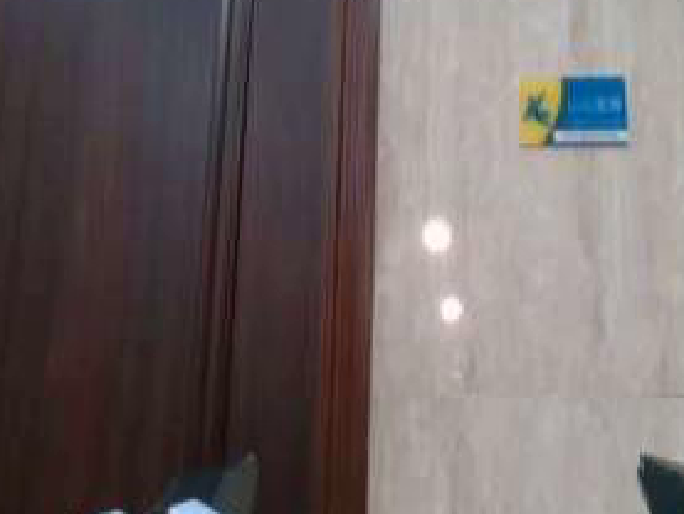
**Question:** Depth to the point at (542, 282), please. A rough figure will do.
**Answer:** Roughly 0.80 meters from the viewpoint.

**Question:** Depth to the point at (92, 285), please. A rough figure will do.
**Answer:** Roughly 0.98 meters from the viewpoint.

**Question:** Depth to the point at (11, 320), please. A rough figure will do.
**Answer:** Roughly 0.98 meters from the viewpoint.

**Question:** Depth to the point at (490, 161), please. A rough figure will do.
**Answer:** Roughly 0.83 meters from the viewpoint.

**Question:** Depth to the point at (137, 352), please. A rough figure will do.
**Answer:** Roughly 0.95 meters from the viewpoint.

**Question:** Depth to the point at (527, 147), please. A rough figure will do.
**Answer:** Roughly 0.83 meters from the viewpoint.

